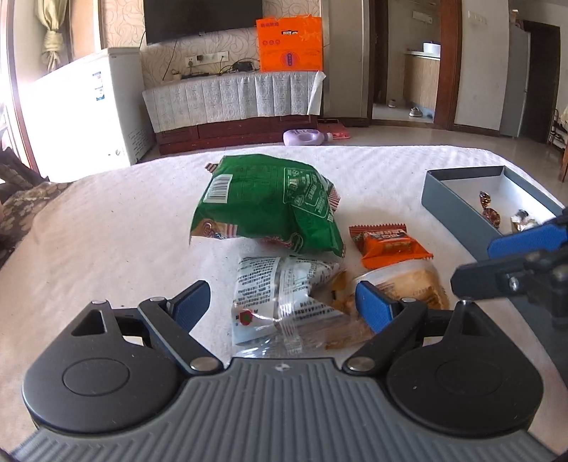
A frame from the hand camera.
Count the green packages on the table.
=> There is one green package on the table.
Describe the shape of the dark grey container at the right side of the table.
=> It is a rectangular, open-topped box with straight sides.
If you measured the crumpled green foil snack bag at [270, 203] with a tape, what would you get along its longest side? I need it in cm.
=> 10.0
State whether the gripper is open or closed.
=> The gripper is open, with its two fingers spread apart.
